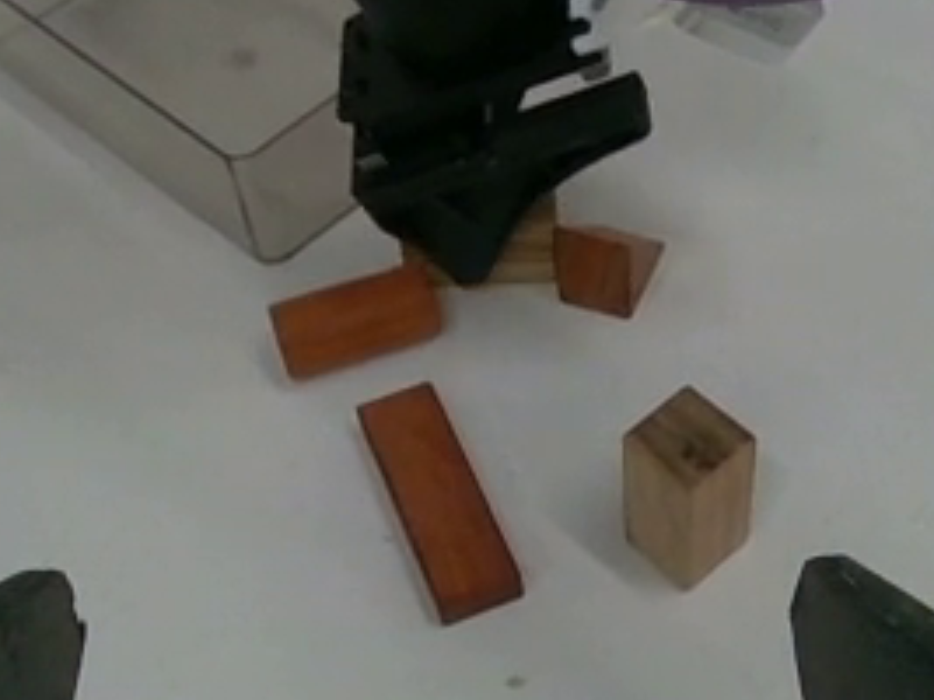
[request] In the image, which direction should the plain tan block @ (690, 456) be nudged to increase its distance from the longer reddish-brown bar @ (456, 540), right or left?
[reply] right
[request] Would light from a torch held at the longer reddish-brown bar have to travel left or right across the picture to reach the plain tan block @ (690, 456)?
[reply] right
